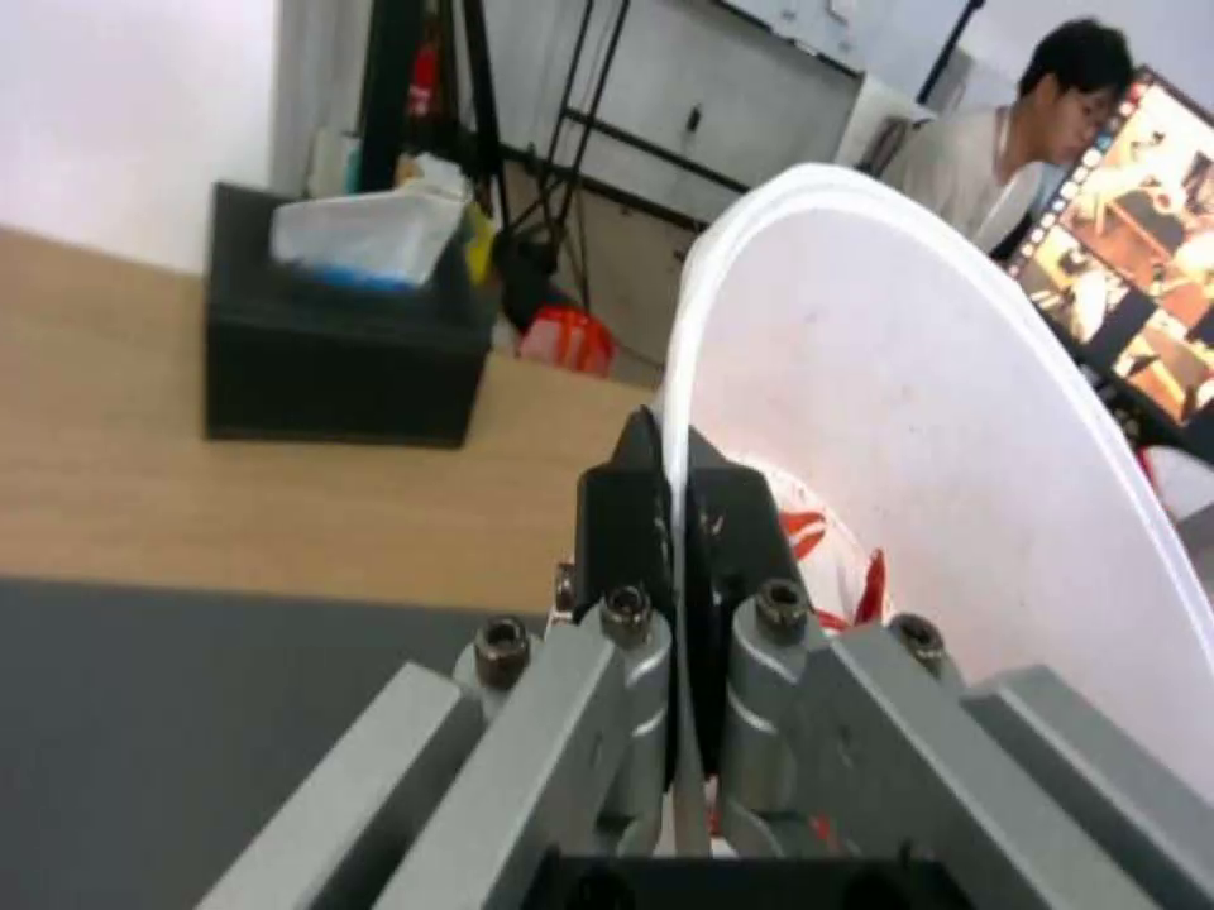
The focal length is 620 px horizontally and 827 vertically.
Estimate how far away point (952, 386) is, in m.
0.212
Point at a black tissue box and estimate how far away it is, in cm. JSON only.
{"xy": [314, 358], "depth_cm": 44.3}
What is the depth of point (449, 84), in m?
2.375
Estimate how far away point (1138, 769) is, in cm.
7.1
